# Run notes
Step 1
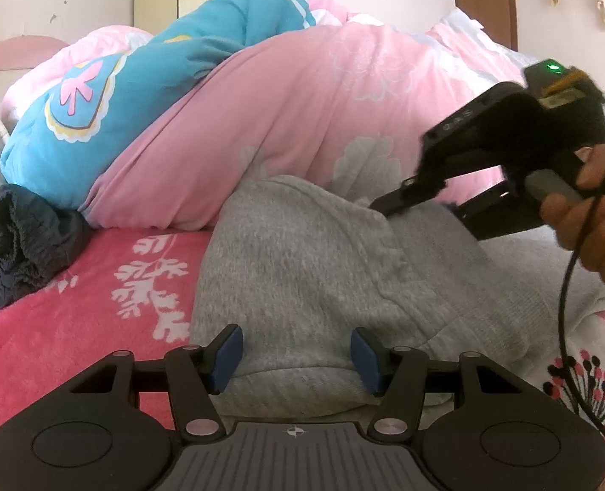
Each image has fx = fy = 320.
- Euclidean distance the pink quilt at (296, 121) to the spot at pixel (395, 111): 11.9 cm
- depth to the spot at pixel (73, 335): 18.1 cm
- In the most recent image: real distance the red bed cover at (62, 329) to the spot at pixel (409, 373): 23.9 cm
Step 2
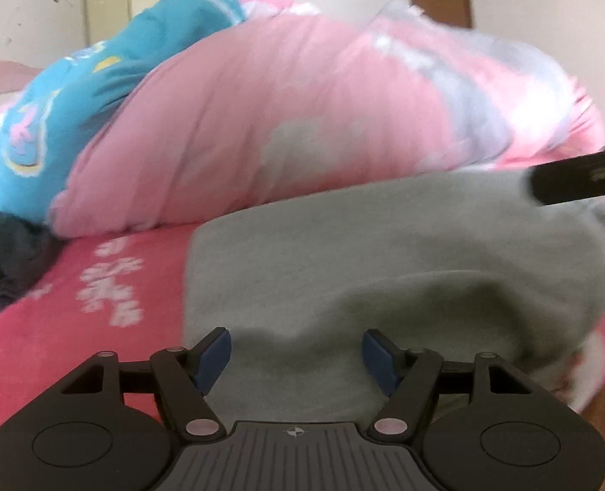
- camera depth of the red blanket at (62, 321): 20.9 cm
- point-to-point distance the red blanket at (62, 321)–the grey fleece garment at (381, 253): 27.2 cm
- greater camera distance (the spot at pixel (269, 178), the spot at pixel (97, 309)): the spot at pixel (269, 178)
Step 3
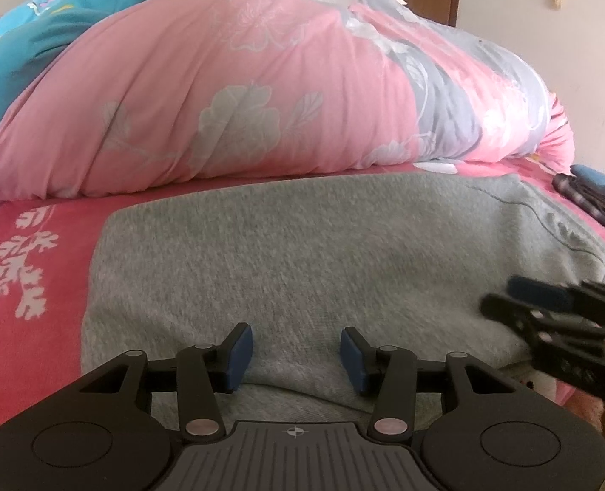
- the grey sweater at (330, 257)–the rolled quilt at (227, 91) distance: 18.4 cm
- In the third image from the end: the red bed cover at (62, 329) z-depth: 18.5 cm
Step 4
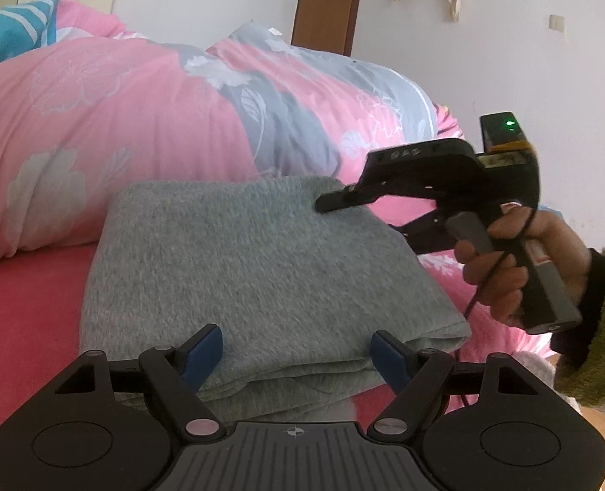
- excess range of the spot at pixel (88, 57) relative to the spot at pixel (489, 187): 5.6 cm
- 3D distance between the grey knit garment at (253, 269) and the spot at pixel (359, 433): 14.2 cm
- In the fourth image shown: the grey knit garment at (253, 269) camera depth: 19.1 cm
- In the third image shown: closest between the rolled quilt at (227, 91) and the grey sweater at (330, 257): the grey sweater
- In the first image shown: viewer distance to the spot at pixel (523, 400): 5.8 cm
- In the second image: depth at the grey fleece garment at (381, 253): 23.6 cm
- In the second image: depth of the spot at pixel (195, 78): 28.0 cm
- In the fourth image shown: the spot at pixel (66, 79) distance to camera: 23.7 cm
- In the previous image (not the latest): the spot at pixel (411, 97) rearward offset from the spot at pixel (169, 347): 24.3 cm
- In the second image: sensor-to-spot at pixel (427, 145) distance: 40.9 cm
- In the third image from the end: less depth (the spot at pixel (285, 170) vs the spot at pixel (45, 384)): the spot at pixel (45, 384)
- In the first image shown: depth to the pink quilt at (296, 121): 28.2 cm
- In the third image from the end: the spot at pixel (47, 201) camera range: 28.8 cm
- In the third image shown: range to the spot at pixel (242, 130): 28.5 cm
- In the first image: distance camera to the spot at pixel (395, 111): 31.8 cm
